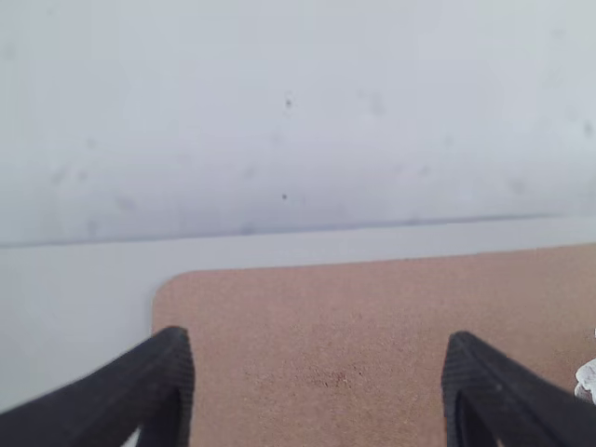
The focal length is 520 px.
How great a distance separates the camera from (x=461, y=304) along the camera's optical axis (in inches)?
16.24

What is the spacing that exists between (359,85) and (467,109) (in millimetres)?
178

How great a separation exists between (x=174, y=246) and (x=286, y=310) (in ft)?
0.410

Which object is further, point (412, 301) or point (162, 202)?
point (162, 202)

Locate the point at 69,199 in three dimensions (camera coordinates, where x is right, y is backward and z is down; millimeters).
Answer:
(-382, -694, -50)

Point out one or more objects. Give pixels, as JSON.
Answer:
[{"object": "towel", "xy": [588, 376]}]

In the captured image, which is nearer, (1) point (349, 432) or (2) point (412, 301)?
(1) point (349, 432)

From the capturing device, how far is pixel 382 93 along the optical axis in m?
0.696

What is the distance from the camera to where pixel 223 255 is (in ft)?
1.443

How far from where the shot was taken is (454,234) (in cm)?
49.1

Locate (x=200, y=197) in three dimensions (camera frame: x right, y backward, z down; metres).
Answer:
(-0.178, -0.742, -0.051)

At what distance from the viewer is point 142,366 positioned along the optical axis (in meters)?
0.078

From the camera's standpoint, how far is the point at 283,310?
1.289ft

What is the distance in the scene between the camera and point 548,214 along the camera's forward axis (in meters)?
0.905

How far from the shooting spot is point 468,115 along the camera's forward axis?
745 millimetres

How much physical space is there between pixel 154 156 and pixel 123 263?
303mm

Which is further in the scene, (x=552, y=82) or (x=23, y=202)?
(x=552, y=82)

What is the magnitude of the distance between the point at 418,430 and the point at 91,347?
9.60 inches
